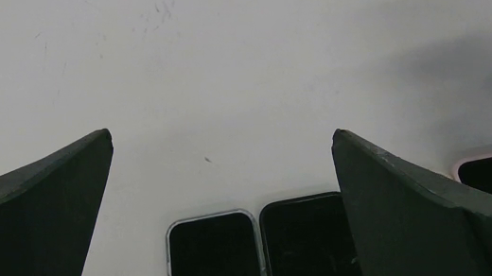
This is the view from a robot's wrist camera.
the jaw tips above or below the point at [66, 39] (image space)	Below.
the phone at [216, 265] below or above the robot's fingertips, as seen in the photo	Below.
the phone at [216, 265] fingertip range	0.17m.
